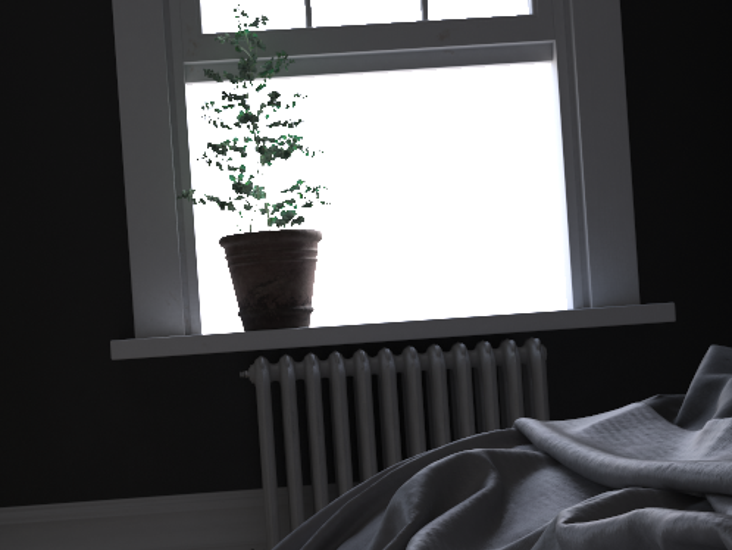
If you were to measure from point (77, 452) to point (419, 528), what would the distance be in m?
3.33

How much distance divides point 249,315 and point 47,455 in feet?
3.07

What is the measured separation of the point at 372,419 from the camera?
4.47 metres

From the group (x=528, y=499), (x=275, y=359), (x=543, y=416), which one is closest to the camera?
(x=528, y=499)

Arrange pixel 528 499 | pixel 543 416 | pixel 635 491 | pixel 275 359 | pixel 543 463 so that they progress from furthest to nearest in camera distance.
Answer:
pixel 275 359
pixel 543 416
pixel 543 463
pixel 528 499
pixel 635 491

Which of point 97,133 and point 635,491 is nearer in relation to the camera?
point 635,491

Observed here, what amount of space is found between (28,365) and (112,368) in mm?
308

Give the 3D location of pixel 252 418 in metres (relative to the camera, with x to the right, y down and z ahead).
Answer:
(-0.42, 0.53, 4.80)

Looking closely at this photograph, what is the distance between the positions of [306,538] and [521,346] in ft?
9.12

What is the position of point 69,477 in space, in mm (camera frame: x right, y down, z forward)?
(-1093, 745, 4728)

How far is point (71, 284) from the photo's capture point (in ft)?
15.6

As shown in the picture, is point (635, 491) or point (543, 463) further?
point (543, 463)

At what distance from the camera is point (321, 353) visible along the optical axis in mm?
4840

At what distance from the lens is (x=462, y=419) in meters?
4.51

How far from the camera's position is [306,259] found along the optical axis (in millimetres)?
4573

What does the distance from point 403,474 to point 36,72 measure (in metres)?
3.13

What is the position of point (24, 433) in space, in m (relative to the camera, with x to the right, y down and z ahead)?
(-1.26, 0.58, 4.72)

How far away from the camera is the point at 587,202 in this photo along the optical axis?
482 cm

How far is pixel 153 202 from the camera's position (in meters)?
4.67

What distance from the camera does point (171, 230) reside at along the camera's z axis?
4.67 metres

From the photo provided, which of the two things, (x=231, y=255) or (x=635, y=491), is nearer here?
(x=635, y=491)

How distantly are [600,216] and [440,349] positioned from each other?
82cm

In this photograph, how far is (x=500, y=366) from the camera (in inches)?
183
